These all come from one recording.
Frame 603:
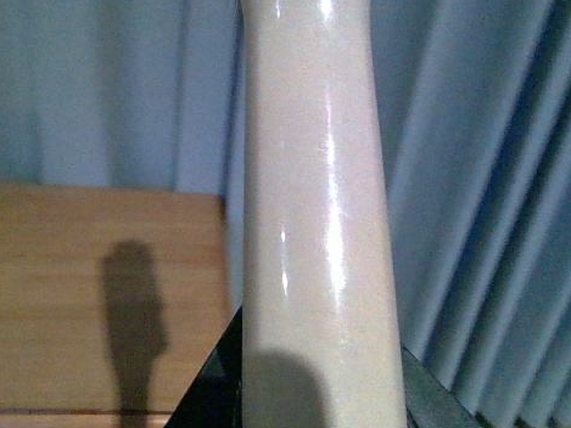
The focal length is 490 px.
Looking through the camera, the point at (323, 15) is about 0.08 metres away.
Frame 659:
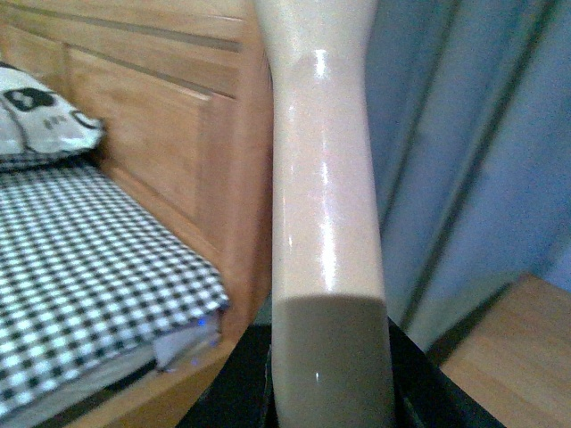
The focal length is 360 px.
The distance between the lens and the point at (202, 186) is 0.52 metres.
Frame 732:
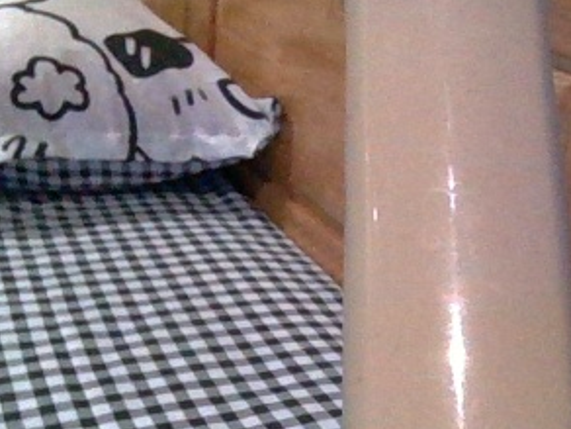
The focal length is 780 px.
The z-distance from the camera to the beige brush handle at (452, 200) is 0.08 metres.
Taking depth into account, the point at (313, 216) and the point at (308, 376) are 0.24 metres apart.
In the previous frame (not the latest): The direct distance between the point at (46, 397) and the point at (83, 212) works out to 0.34 metres.
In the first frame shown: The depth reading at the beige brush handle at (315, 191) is 0.07 metres.
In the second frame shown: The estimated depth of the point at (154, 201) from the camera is 0.62 metres.
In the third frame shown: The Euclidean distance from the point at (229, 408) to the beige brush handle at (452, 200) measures 0.47 metres.
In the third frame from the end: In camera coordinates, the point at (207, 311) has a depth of 0.49 metres.
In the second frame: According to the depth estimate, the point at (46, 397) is 0.36 metres from the camera.
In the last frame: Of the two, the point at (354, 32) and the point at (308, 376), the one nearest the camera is the point at (354, 32).
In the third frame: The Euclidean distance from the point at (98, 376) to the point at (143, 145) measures 0.32 metres.
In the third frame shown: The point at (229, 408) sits 0.53 metres from the camera.
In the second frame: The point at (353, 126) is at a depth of 0.08 metres.
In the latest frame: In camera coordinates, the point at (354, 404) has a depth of 0.07 metres.
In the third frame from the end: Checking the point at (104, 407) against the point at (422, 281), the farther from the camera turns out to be the point at (422, 281).
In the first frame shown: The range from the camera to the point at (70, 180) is 0.68 metres.
